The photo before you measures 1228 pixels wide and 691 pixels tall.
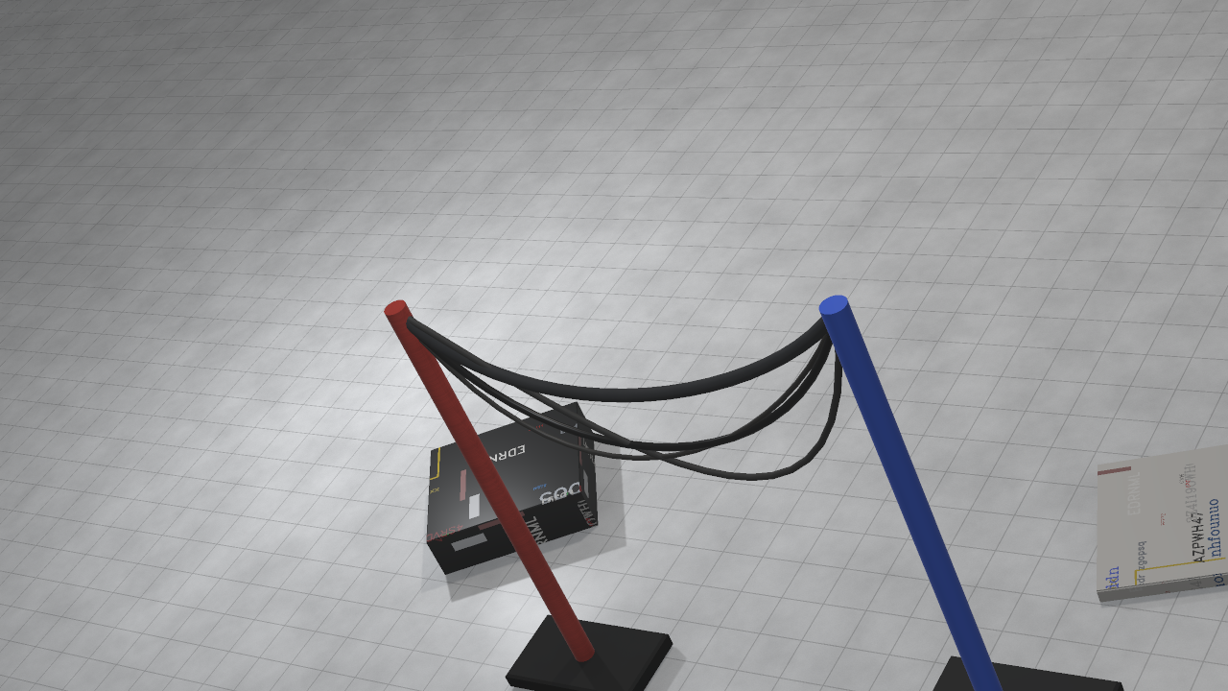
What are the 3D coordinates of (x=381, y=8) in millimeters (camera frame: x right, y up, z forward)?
(-301, 436, 2816)

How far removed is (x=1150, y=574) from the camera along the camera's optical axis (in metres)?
1.533

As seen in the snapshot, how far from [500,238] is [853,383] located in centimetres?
100.4

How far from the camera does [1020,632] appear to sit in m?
1.551

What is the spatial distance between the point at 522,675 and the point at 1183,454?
0.529 metres

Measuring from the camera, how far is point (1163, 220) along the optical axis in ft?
6.099

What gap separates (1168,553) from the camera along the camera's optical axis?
1.542m

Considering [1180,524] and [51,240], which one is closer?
[1180,524]

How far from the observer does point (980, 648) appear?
55.84 inches

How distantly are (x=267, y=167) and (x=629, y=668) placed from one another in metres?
1.118

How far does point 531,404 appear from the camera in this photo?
1998 millimetres

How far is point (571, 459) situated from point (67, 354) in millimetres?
806

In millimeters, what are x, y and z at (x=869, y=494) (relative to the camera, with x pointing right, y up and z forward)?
(203, -118, 1727)

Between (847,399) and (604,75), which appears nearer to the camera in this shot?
(847,399)

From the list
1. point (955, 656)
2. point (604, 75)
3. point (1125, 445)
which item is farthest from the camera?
point (604, 75)

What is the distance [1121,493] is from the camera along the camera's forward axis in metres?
1.606

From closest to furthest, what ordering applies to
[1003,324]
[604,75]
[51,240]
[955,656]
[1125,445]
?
[955,656], [1125,445], [1003,324], [604,75], [51,240]

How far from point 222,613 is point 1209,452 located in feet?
2.832

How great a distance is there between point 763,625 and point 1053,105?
26.30 inches

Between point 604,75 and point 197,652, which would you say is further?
point 604,75

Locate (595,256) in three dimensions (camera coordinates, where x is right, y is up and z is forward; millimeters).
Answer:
(-19, 88, 2154)

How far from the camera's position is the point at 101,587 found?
6.655 ft

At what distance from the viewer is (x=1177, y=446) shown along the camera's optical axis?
1.638 m
